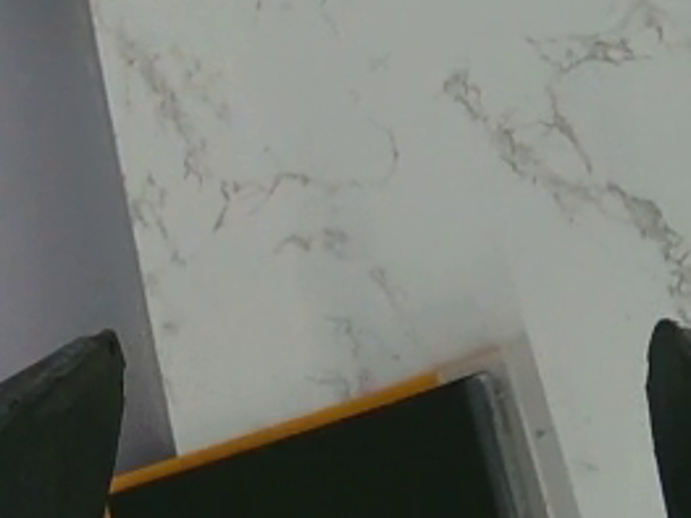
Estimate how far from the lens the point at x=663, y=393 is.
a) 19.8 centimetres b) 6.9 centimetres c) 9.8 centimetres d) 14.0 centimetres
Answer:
d)
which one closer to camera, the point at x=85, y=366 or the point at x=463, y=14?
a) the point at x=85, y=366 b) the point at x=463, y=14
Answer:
a)
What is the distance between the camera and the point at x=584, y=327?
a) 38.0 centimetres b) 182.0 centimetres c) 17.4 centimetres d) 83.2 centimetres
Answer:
a)
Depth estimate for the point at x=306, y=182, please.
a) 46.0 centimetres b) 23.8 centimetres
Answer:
a)
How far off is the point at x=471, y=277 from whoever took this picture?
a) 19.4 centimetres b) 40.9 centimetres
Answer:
b)
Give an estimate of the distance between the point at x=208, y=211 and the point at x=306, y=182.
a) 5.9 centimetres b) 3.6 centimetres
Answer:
a)
